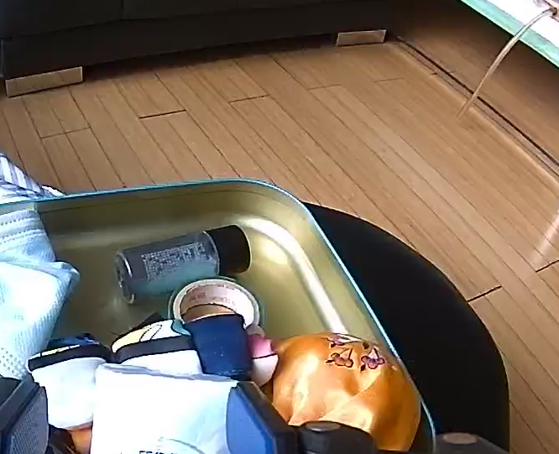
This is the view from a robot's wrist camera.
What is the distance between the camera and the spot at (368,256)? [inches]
approx. 19.4in
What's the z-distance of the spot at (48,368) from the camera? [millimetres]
approx. 224mm
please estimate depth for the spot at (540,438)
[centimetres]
approx. 73.8cm
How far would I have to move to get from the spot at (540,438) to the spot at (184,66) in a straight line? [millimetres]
approx. 954mm
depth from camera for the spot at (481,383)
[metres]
approx. 0.418m
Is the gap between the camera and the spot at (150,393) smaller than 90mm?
no
